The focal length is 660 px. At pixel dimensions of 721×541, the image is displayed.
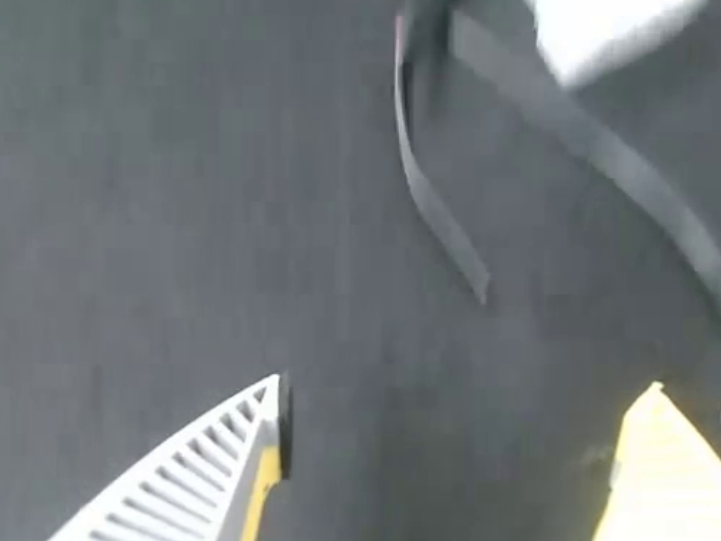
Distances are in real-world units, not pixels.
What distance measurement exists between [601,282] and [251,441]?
0.407ft

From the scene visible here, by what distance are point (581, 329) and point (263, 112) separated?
0.376 feet

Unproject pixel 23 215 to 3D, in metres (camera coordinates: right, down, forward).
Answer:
(-0.100, -0.016, 0.191)

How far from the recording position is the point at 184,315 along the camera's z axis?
0.592 ft

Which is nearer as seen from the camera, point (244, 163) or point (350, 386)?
point (350, 386)

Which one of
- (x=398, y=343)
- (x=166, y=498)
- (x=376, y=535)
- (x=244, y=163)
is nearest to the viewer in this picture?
(x=166, y=498)

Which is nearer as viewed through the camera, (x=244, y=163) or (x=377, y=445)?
(x=377, y=445)

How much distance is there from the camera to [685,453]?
0.102 metres

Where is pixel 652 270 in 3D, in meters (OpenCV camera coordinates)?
(0.082, 0.000, 0.192)

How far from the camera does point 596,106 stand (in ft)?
0.700

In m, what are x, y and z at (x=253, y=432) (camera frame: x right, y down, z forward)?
(-0.017, 0.026, 0.104)

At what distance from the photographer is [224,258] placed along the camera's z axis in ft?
0.616

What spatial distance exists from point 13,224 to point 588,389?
0.552ft

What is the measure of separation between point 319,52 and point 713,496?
17.2cm

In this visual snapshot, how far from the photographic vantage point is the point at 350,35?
0.724ft

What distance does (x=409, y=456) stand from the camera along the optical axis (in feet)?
0.550

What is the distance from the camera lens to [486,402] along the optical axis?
17.4cm

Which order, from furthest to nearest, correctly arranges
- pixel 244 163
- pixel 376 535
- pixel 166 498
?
pixel 244 163 → pixel 376 535 → pixel 166 498

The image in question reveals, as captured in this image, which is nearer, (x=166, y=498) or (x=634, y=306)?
(x=166, y=498)

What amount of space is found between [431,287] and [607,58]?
0.281 feet

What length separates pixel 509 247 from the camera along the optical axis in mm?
193

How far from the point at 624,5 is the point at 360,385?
0.426 ft

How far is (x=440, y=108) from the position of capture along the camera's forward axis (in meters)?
0.211
